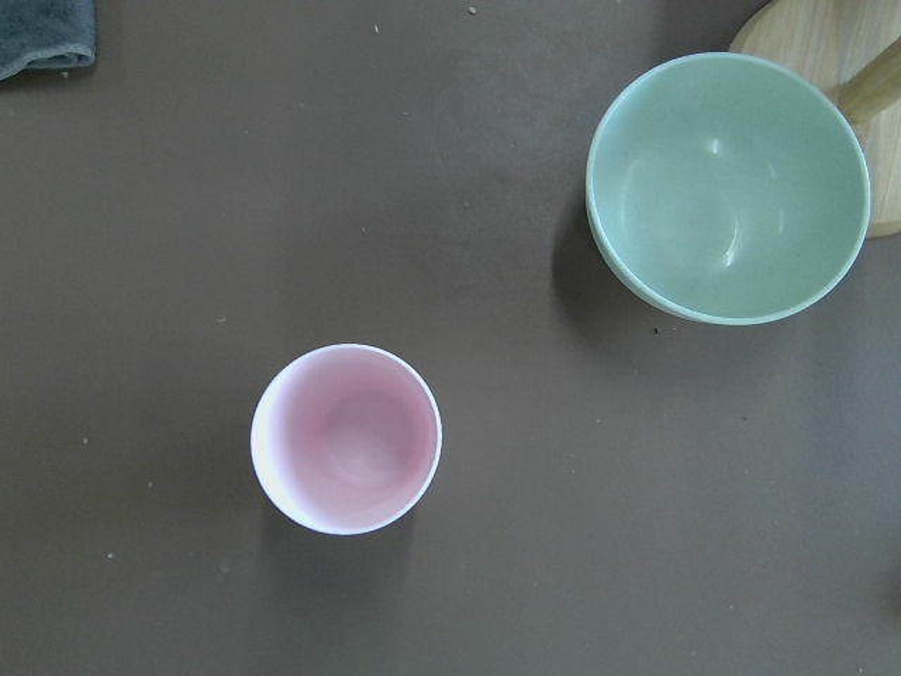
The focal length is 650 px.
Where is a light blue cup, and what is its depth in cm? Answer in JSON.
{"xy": [727, 183], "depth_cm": 35.3}
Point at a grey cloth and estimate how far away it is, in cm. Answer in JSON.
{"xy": [45, 34], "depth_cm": 36.2}
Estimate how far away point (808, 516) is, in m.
0.341
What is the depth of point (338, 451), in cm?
34.4
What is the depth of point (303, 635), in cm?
33.1
